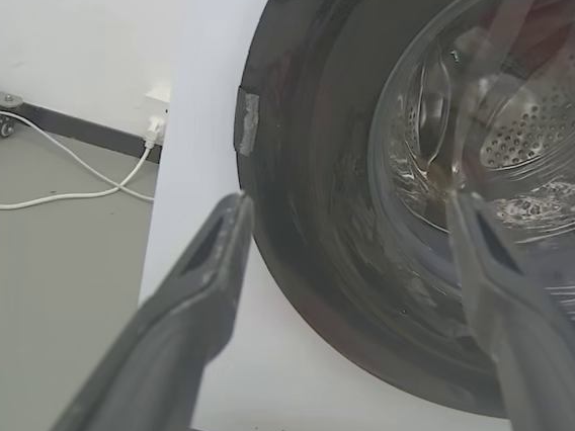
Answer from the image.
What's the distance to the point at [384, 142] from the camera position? 39.2 cm.
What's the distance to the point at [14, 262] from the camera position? 84.9 cm.
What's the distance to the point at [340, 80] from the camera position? 34.5 cm.
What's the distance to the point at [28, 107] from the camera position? 116.9 cm.
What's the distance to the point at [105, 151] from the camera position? 118.8 cm.
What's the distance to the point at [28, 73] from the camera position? 112.3 cm.
